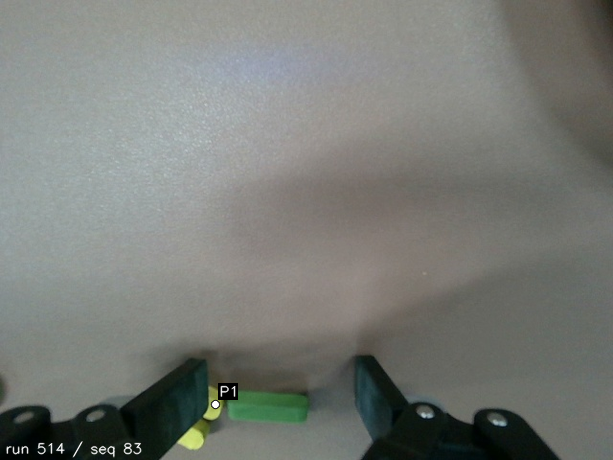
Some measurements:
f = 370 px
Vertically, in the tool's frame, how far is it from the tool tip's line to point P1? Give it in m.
Down by 0.008 m

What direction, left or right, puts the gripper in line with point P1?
Left

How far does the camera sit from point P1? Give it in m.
0.149 m

